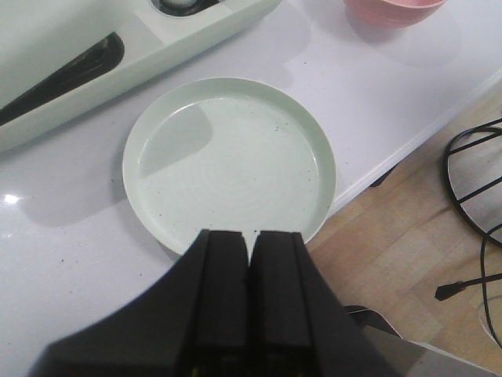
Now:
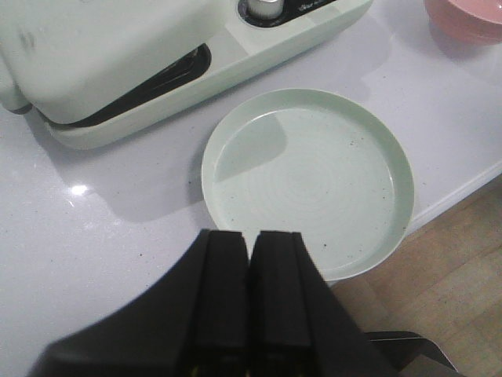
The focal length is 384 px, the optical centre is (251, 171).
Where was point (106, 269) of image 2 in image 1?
[25, 280]
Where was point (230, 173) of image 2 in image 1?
[156, 167]
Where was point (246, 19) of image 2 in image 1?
[160, 8]
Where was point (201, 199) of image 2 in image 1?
[125, 197]
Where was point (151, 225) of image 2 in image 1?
[73, 229]
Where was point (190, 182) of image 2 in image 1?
[113, 180]
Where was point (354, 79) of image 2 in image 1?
[277, 66]
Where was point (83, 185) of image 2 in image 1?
out of view
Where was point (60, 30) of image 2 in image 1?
out of view
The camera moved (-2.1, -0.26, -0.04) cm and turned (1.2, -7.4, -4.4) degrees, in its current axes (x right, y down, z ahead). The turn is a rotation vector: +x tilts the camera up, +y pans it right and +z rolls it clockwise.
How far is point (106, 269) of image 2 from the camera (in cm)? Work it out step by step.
Same point in image 1: (25, 280)
Lens distortion: small
Corrected for the turn = (25, 280) rotated by (-1.2, 7.4, 4.4) degrees = (79, 267)
Shift in x = 79 − 106 = -27 px
Pixels from centre = 79 − 251 = -172 px
Depth = (focal length × move right − pixels from centre × move ahead) ÷ shift = (384 × (-2.1) − (-172) × (-0.04)) ÷ (-27) = (-806.4 − 6.88) ÷ (-27) = -813.28 ÷ (-27) = 30.1 cm
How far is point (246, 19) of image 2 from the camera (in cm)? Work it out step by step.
Same point in image 1: (160, 8)
Lens distortion: small
Corrected for the turn = (160, 8) rotated by (-1.2, 7.4, 4.4) degrees = (224, 16)
Shift in x = 224 − 246 = -22 px
Pixels from centre = 224 − 251 = -27 px
Depth = (focal length × move right − pixels from centre × move ahead) ÷ shift = (384 × (-2.1) − (-27) × (-0.04)) ÷ (-22) = (-806.4 − 1.08) ÷ (-22) = -807.48 ÷ (-22) = 36.7 cm
